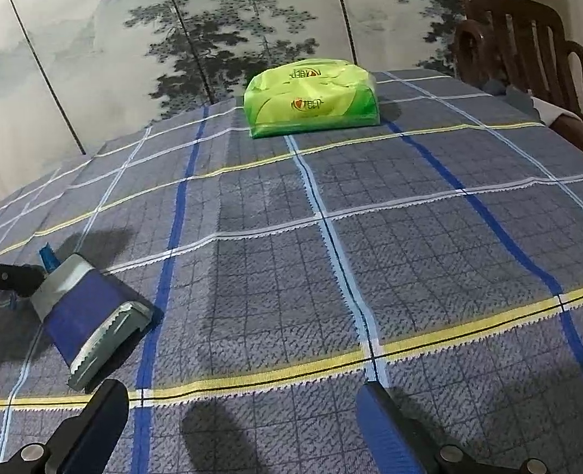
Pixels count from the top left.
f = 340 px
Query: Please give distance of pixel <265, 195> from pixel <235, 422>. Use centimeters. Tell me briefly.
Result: Roughly 17.0 cm.
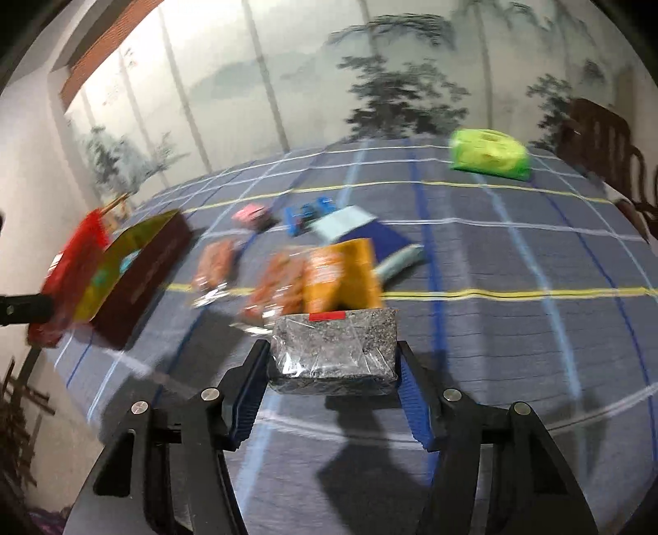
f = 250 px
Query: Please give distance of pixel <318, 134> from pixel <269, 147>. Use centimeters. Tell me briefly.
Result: Roughly 26.3 cm.
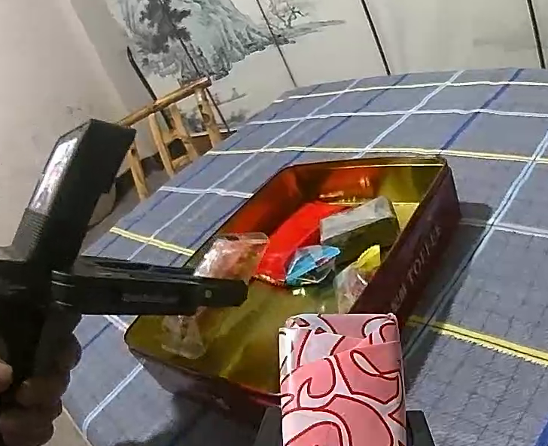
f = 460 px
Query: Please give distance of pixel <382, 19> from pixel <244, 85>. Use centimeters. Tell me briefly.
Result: Roughly 80.6 cm.
